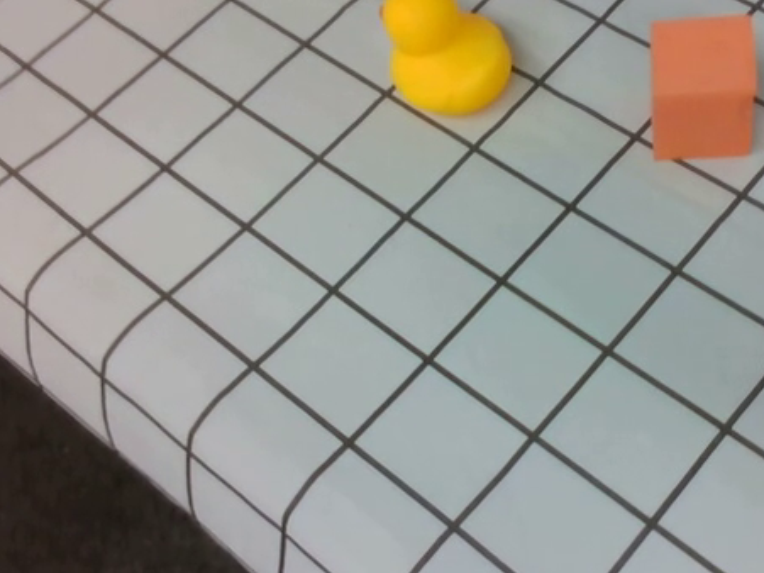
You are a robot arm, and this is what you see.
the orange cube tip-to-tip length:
2 inches
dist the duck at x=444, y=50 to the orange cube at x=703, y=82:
4 inches
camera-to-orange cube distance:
14 inches
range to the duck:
16 inches
